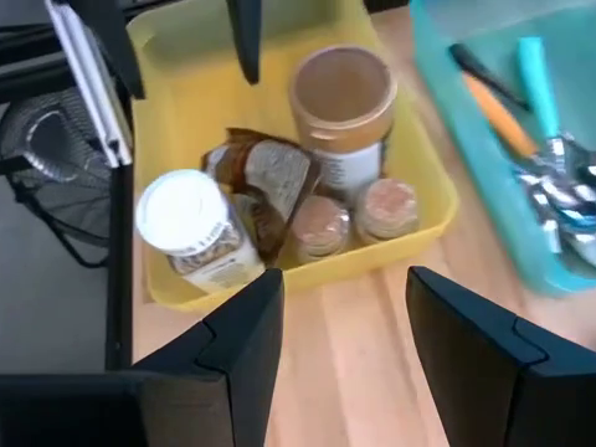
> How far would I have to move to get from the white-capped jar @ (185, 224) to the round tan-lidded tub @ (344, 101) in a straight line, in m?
I get 0.106 m.
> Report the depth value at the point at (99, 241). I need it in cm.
116.3 cm from the camera.
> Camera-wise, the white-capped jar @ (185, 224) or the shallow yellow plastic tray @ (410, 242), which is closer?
The white-capped jar is closest.
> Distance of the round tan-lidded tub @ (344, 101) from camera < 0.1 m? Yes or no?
no
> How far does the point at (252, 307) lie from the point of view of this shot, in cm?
8.2 cm from the camera.
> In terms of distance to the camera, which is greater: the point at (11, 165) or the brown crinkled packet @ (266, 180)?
Probably the point at (11, 165).
